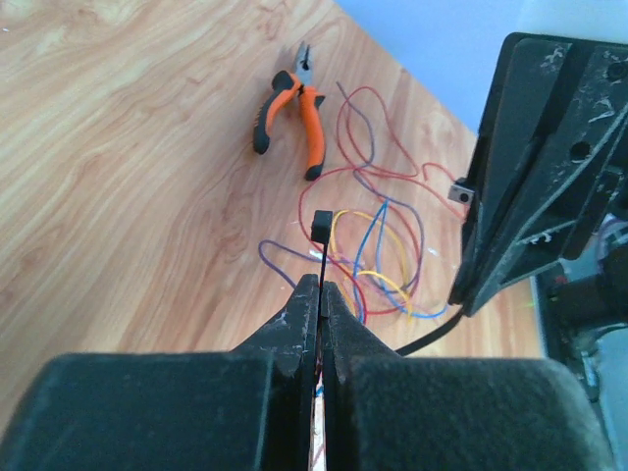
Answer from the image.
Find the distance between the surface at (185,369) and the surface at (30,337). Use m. 0.177 m
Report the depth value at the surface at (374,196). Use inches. 14.3 in
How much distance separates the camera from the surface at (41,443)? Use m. 0.030 m
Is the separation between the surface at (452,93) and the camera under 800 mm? yes
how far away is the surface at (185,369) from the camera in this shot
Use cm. 3.4 cm
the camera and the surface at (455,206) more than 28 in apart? no
